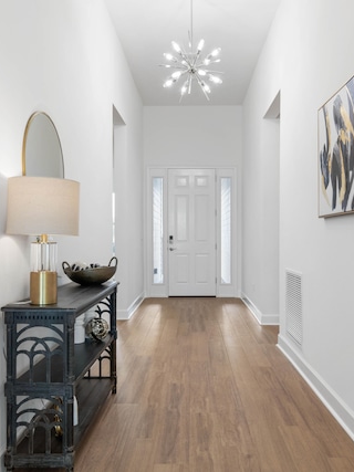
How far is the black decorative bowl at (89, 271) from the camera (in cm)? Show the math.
Edge pixels: (62, 270), (117, 264)
Actual size ≈ 33.3 cm
Size in pixels = √((117 − 62)² + (270 − 264)²) = 55 px
Focal length ≈ 440 px
Distance from the camera = focal length × actual size ÷ size in pixels = 440 × 33.3 ÷ 55 = 266.4 cm
